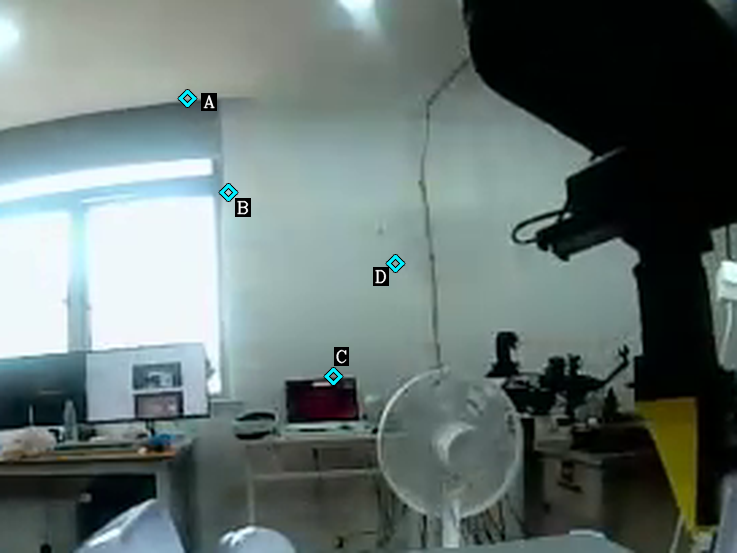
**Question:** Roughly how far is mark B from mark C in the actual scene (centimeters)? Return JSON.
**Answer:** {"result_cm": 108}

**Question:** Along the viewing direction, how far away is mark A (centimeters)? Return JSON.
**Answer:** {"result_cm": 283}

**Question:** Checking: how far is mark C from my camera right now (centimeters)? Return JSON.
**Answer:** {"result_cm": 277}

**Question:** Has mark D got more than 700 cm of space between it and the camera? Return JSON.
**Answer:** {"result": false}

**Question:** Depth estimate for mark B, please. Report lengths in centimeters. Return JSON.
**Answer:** {"result_cm": 287}

